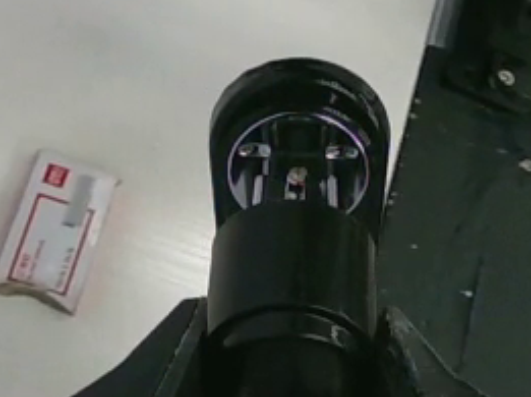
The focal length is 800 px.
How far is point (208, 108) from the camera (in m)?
0.413
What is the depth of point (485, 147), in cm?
46.6
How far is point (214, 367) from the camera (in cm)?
12.3
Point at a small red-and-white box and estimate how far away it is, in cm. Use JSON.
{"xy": [43, 263], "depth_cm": 35.6}
